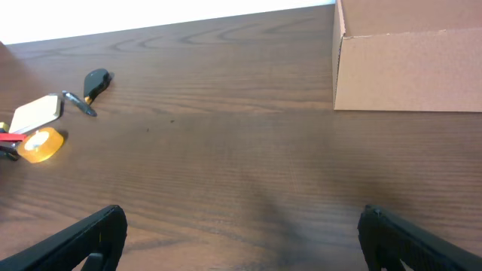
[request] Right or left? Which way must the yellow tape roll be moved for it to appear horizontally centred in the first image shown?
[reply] Right
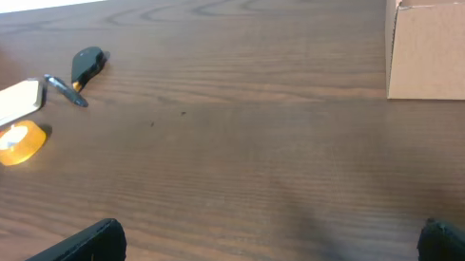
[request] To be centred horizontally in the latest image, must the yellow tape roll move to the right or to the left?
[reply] Right
